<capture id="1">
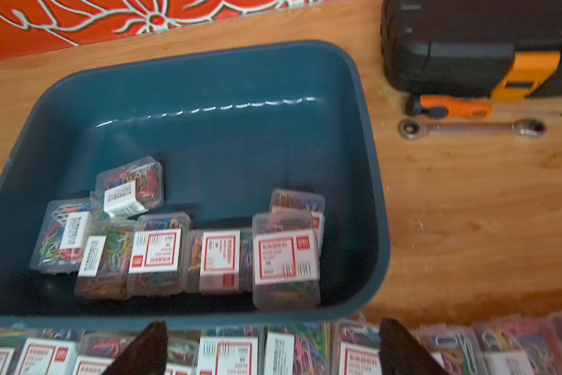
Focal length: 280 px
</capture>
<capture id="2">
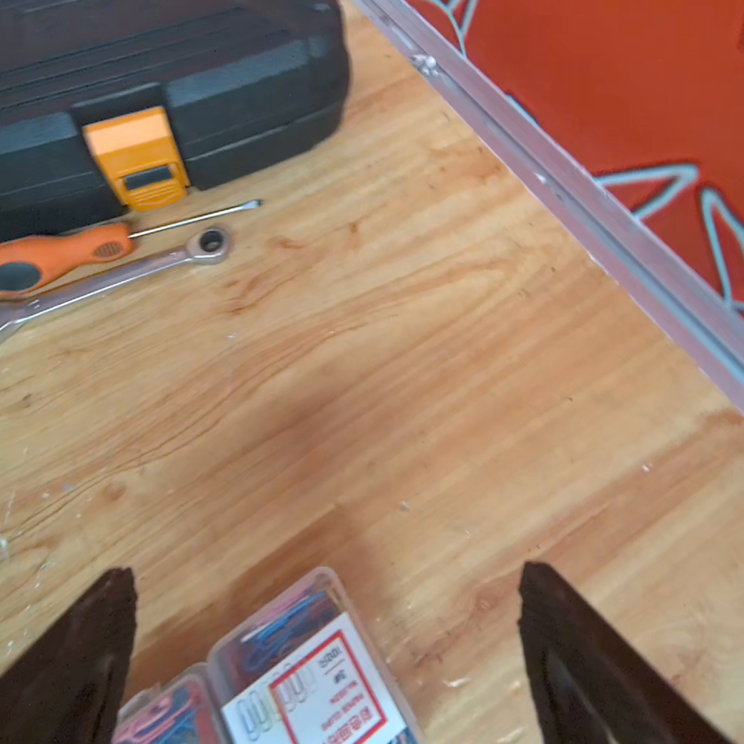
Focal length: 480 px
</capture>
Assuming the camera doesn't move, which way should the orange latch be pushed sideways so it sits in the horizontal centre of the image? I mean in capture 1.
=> left
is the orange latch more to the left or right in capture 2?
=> left
